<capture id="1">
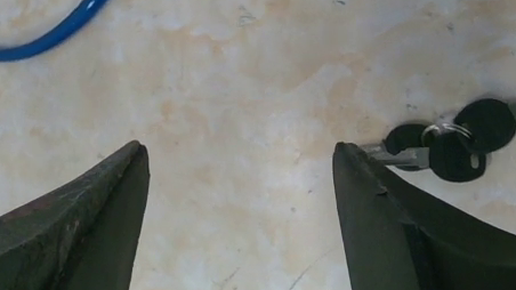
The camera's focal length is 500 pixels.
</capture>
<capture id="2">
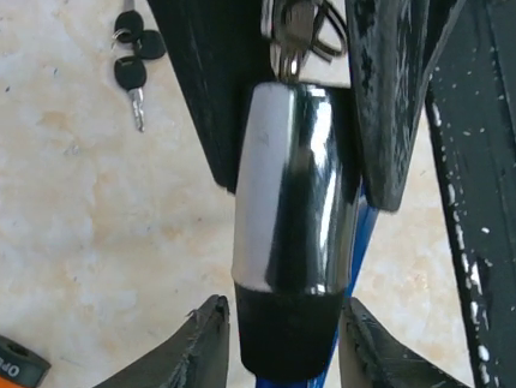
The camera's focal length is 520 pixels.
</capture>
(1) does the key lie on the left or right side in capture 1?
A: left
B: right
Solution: B
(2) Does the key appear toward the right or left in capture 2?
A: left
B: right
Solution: A
